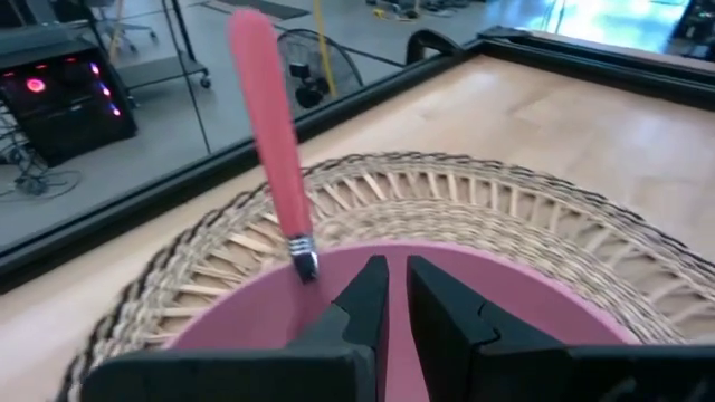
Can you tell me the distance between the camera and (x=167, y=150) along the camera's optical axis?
1926 mm

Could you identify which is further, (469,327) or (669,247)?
(669,247)

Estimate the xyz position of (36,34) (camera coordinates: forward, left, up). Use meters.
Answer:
(1.925, 1.738, 0.912)

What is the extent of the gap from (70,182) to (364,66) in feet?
6.747

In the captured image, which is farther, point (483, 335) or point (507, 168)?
point (507, 168)

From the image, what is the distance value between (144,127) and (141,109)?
0.269 m

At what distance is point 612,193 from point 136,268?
0.356m

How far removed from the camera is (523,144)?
0.345 m

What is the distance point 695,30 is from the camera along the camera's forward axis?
2.856 meters

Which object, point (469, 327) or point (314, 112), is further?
point (314, 112)

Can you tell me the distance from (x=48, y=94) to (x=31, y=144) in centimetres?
26.3

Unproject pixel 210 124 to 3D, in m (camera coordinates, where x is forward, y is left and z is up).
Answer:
(2.137, 0.889, 0.472)

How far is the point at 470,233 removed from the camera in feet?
0.818

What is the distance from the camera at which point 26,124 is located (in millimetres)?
1714

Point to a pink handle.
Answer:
[274,145]

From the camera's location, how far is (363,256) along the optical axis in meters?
0.154

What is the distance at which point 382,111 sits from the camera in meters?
0.401

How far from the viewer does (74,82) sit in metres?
1.789
